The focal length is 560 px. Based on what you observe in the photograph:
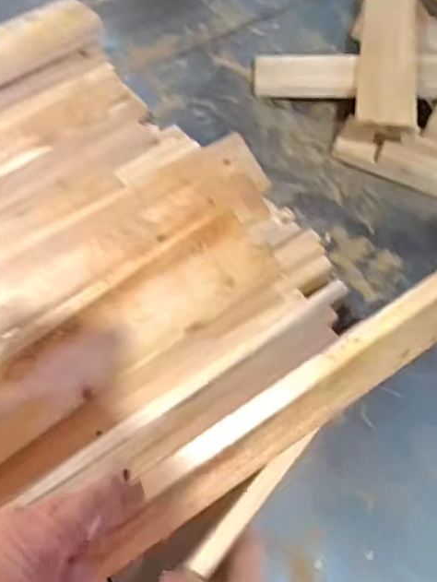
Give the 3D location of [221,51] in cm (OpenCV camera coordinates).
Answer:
(0.4, -41.8, 98.8)

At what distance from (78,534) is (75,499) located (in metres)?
0.023

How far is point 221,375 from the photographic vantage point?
1.938ft

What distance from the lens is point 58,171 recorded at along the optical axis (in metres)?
0.691

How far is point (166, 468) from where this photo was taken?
1.299 feet

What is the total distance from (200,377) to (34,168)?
0.329m

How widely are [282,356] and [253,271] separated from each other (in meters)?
0.102

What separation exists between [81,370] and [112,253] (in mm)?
136

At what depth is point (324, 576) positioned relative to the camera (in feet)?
1.905

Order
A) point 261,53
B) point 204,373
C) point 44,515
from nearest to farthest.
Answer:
point 44,515 < point 204,373 < point 261,53

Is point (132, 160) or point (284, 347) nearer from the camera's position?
point (284, 347)

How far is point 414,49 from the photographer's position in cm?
90.6

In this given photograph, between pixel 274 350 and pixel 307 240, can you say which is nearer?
pixel 274 350

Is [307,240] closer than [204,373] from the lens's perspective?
No

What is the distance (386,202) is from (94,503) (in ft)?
2.131

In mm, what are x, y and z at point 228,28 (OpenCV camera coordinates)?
(16, -474, 1023)

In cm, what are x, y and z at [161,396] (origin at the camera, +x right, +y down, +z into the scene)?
(-6.0, 11.0, 57.7)

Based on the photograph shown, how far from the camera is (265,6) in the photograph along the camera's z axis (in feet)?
3.471

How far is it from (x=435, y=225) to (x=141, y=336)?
0.498 metres

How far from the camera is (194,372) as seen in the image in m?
0.591

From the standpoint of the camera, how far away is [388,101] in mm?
826

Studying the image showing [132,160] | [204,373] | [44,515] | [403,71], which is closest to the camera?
[44,515]

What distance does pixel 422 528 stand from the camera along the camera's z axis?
2.059 feet
